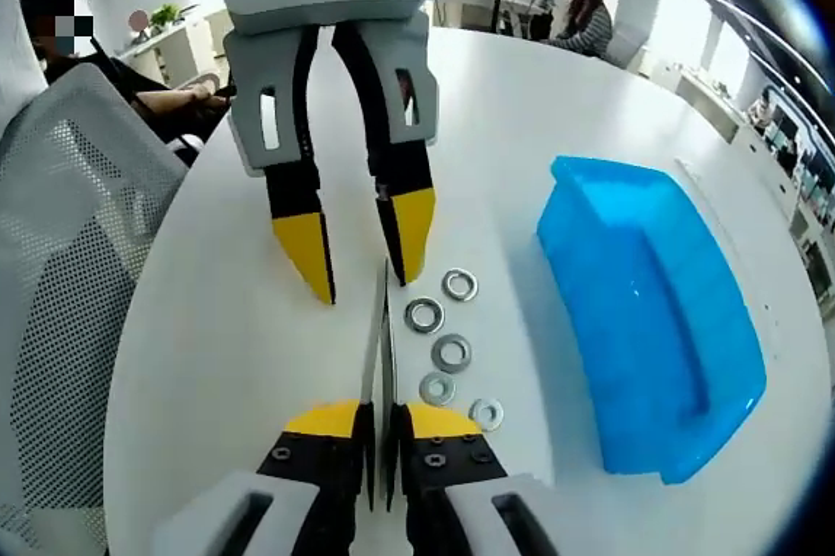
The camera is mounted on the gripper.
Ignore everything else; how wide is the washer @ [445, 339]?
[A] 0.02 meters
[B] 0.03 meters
A

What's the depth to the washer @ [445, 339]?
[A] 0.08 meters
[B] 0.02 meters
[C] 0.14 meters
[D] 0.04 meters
C

